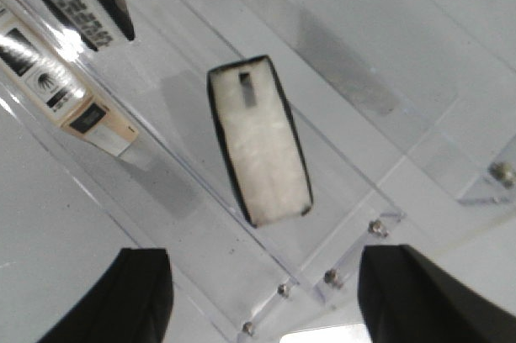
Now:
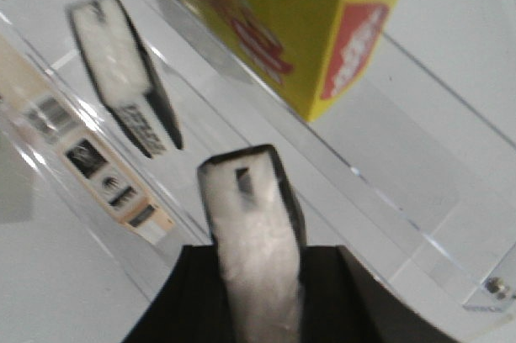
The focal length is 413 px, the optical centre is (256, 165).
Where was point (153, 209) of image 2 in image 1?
[103, 112]
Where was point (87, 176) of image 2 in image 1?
[20, 75]
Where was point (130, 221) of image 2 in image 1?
[73, 124]
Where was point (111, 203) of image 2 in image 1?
[49, 103]
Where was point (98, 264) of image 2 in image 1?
[58, 180]
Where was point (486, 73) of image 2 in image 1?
out of view
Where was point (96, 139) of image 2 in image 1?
[26, 29]
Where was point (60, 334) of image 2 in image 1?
[23, 254]
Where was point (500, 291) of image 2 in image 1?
[507, 178]
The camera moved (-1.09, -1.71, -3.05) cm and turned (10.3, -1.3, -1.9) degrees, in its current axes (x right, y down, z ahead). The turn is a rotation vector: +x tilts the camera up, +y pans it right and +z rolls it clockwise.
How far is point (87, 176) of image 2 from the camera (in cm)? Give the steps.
Same point in image 1: (20, 75)
Lens distortion: small
Corrected for the turn = (20, 75) rotated by (-10.3, 1.3, 1.9) degrees = (39, 144)
Parallax in x = 39 - 87 = -48 px
Pixels from centre = 39 - 256 = -217 px
Depth = (focal length × move right - pixels from centre × move ahead) / parallax = (413 × (-1.09) - (-217) × (-3.05)) / (-48) = (-450.17 - 661.85) / (-48) = -1112.02 / (-48) = 23.2 cm
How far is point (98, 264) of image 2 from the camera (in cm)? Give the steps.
Same point in image 1: (58, 180)
Lens distortion: small
Corrected for the turn = (58, 180) rotated by (-10.3, 1.3, 1.9) degrees = (64, 248)
Parallax in x = 64 - 98 = -34 px
Pixels from centre = 64 - 256 = -192 px
Depth = (focal length × move right - pixels from centre × move ahead) / parallax = (413 × (-1.09) - (-192) × (-3.05)) / (-34) = (-450.17 - 585.6) / (-34) = -1035.77 / (-34) = 30.5 cm
